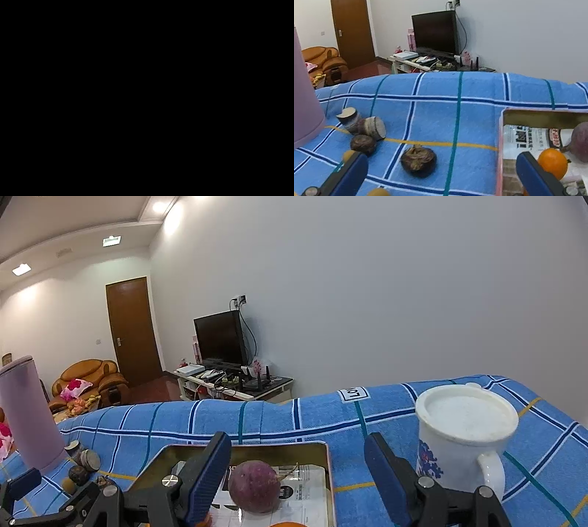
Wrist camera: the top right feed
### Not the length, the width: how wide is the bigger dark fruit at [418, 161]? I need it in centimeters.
approximately 4cm

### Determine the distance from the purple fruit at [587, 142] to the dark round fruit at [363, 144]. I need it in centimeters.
approximately 30cm

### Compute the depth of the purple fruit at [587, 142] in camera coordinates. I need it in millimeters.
approximately 160mm

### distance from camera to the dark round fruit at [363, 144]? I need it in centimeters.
approximately 23cm

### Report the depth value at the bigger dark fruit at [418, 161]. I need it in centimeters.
approximately 20cm

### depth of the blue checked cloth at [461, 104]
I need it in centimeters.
approximately 29cm

